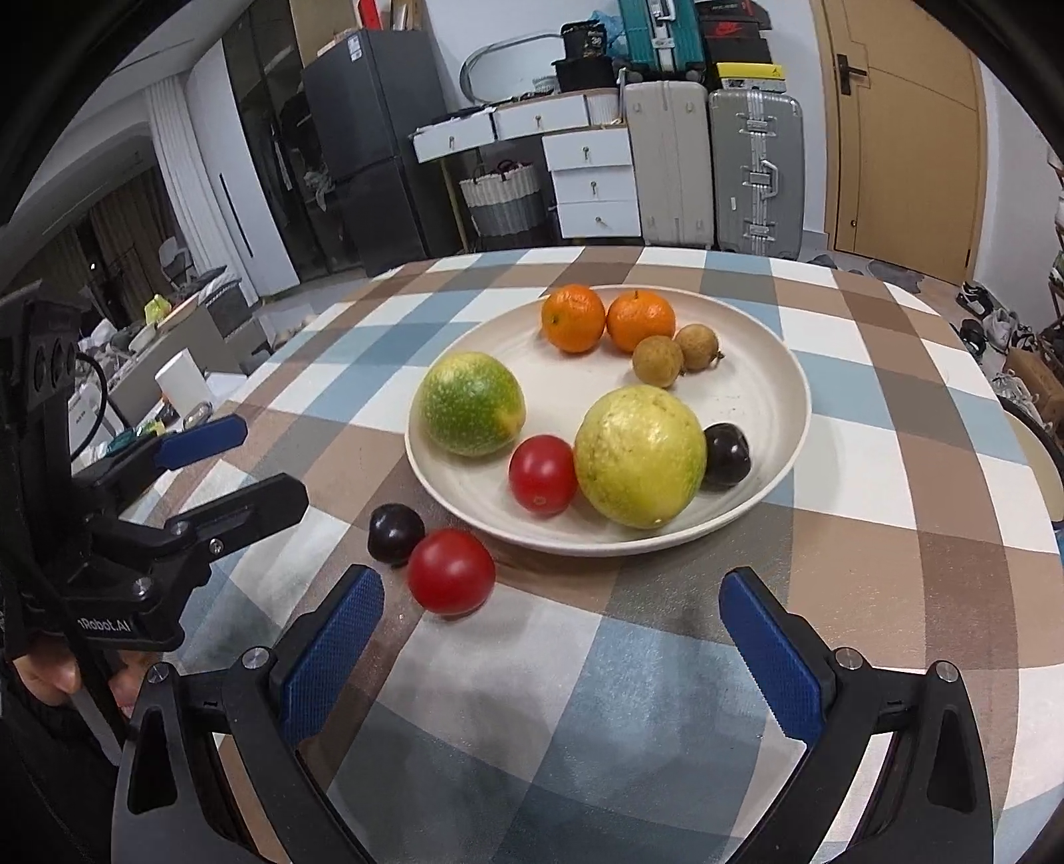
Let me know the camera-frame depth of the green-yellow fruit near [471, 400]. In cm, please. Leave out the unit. 18.6
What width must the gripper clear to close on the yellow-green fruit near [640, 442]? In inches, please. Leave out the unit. 2.0
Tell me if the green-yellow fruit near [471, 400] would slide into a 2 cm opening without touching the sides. no
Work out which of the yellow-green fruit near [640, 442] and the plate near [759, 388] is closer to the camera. yellow-green fruit
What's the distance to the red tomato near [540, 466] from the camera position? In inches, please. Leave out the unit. 6.7
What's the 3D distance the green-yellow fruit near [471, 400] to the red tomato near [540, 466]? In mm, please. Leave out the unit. 48
